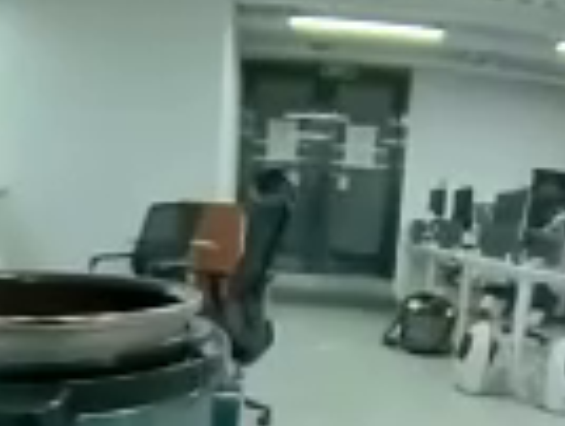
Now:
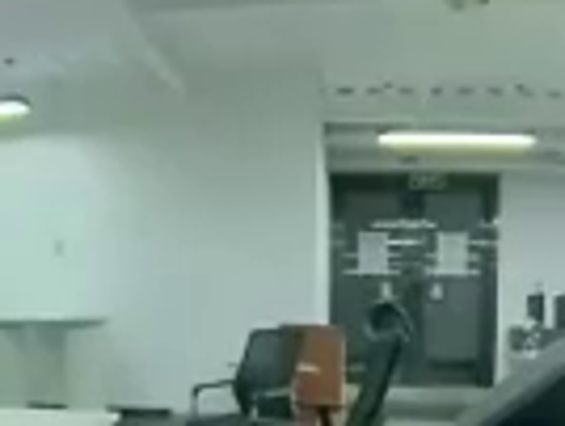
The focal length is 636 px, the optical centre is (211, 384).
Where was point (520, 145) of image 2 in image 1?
[431, 40]
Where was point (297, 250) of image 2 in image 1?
[203, 132]
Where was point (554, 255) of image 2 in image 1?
[459, 151]
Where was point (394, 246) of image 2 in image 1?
[304, 138]
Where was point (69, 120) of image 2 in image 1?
out of view
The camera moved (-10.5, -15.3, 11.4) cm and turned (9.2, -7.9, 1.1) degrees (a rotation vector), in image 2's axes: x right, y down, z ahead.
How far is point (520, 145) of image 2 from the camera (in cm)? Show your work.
Same point in image 1: (431, 40)
Lens distortion: too large to triangulate
Estimated depth ~ 449.8 cm
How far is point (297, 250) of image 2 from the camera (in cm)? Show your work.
Same point in image 1: (203, 132)
Lens distortion: too large to triangulate
Estimated depth ~ 424.1 cm
